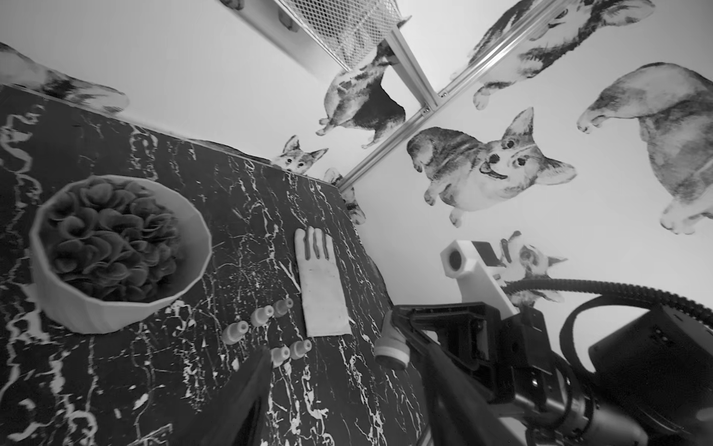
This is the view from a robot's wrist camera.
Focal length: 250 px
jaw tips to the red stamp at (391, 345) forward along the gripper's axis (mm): 71
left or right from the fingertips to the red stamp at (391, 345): right
